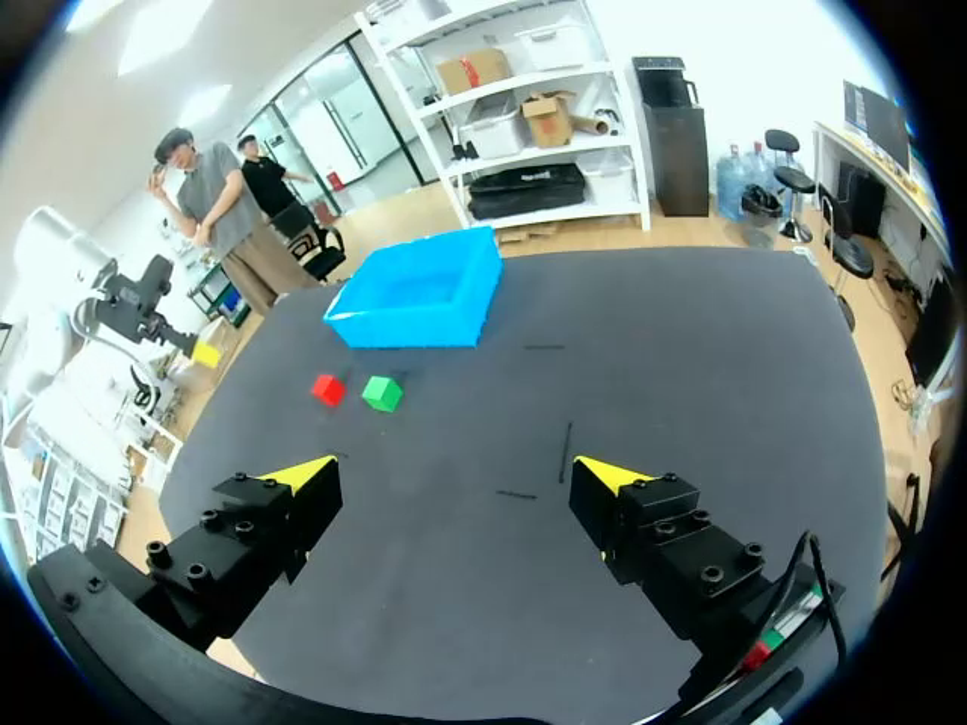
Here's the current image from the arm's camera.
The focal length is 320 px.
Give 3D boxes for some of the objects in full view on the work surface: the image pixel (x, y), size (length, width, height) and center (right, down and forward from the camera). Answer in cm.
1. green cube: [381, 393], [3.8, 3.4, 2.7], [-11.6, 4.2, 36.4] cm

